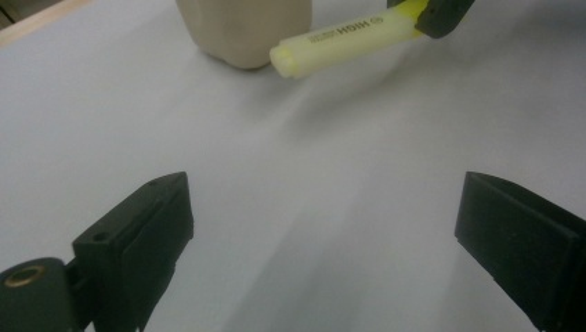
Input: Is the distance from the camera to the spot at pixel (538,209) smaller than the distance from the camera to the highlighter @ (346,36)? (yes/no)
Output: Yes.
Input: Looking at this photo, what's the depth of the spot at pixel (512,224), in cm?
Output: About 7.3cm.
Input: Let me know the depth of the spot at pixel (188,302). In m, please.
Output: About 0.137m.
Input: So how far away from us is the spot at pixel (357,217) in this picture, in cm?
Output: About 15.4cm.
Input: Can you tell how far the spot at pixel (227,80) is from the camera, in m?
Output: About 0.225m.
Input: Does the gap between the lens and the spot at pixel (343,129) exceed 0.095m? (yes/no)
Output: Yes.
